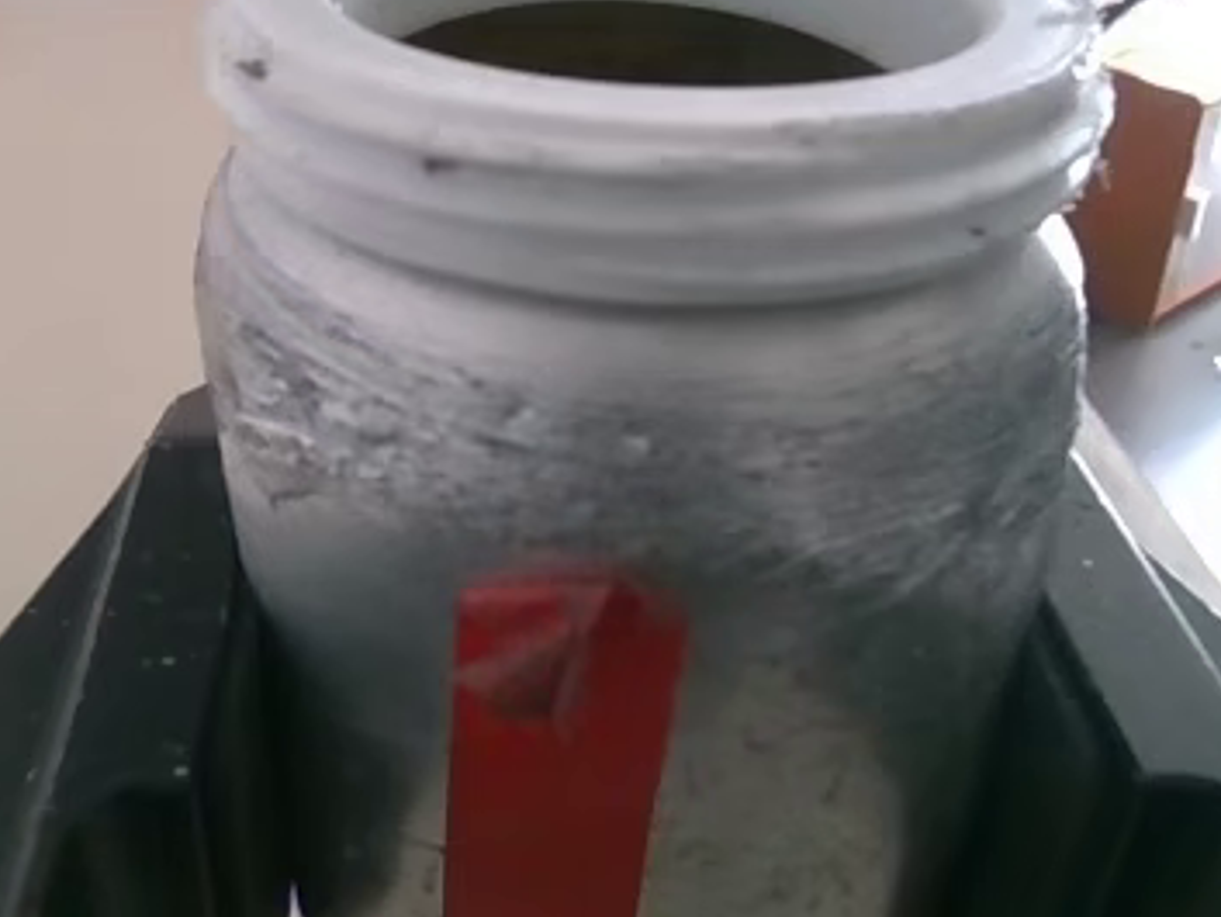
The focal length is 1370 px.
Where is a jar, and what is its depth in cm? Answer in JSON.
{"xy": [652, 406], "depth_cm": 5.4}
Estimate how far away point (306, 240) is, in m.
0.057
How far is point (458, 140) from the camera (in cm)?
5.1
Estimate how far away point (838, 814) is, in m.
0.064
